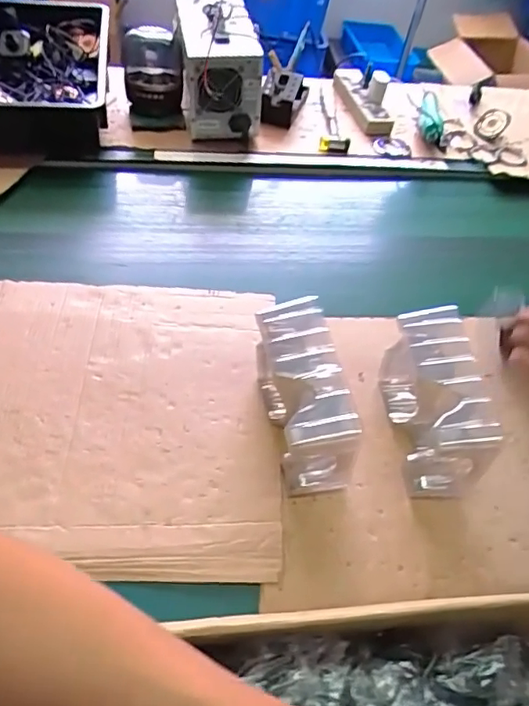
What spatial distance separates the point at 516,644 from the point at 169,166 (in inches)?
31.32

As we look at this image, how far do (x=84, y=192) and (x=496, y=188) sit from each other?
672mm

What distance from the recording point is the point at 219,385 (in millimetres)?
677

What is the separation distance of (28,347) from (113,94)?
1.735 ft

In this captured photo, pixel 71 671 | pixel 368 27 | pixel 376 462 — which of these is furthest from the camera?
pixel 368 27

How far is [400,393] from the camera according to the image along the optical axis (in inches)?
26.59

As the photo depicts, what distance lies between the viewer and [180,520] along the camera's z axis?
58.5 centimetres

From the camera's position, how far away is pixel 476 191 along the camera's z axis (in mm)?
936

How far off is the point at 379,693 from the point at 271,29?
1.91 metres

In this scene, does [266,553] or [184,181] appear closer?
[266,553]

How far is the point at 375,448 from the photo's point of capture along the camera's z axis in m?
0.65

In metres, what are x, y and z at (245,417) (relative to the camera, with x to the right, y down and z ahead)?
(-0.022, 0.075, 0.653)

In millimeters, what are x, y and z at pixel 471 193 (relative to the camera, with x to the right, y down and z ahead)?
(342, -263, 929)

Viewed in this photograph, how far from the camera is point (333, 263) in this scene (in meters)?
0.84

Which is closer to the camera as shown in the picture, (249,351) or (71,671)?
(71,671)

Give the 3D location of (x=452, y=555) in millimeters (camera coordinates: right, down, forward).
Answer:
(196, 211, 586)

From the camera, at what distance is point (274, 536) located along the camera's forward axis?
583 mm

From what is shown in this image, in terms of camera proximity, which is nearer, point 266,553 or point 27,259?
point 266,553

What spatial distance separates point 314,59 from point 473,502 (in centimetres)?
156.7

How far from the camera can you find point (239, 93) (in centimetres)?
87.7

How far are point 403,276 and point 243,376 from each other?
303mm

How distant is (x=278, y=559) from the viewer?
0.57 m

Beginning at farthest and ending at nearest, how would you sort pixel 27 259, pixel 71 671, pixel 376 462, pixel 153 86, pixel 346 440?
pixel 153 86 > pixel 27 259 > pixel 376 462 > pixel 346 440 > pixel 71 671
